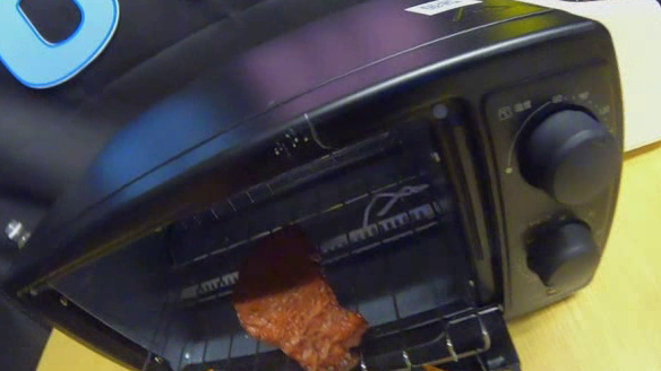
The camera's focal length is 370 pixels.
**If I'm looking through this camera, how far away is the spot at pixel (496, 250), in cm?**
~13.8 cm.

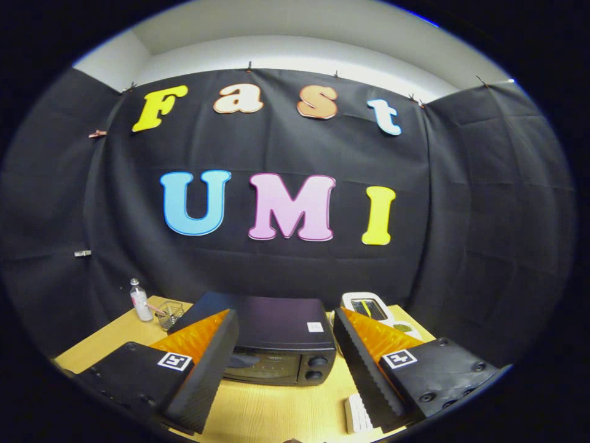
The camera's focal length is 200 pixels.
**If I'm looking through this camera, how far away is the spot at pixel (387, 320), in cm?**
~39.6 cm.

